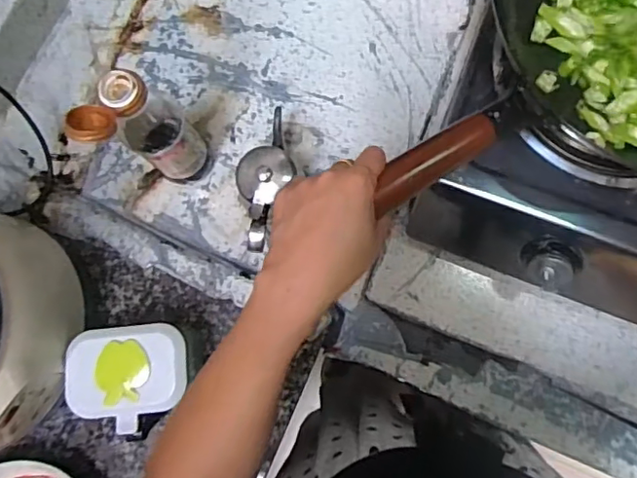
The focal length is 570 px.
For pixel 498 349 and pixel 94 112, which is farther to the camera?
pixel 498 349

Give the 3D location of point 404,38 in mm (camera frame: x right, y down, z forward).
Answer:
(111, -258, 697)

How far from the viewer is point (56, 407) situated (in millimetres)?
640

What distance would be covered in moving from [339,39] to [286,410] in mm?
445

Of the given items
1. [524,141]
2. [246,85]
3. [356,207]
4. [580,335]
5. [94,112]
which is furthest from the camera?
[246,85]

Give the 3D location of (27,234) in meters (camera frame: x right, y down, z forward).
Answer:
(-0.319, -0.009, 0.635)

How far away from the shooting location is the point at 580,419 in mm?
630

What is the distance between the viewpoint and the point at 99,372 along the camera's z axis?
0.559 m

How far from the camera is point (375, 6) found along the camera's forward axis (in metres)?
0.703

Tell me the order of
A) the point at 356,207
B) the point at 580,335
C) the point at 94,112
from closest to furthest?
the point at 356,207 → the point at 94,112 → the point at 580,335

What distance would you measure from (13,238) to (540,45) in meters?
0.560

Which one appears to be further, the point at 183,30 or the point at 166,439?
the point at 183,30

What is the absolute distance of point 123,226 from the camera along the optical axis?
662 millimetres

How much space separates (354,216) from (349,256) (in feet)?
0.084

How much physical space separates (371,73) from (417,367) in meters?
0.353

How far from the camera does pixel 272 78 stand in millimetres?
699

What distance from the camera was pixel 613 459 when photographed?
625 millimetres

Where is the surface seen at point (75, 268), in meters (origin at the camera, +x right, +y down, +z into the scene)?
(-0.266, 0.028, 0.640)

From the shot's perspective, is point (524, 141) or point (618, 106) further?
point (524, 141)

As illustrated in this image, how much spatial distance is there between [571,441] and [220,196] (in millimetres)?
469

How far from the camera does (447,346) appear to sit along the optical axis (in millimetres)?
651

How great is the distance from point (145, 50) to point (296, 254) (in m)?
0.477

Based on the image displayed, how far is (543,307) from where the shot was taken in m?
0.630
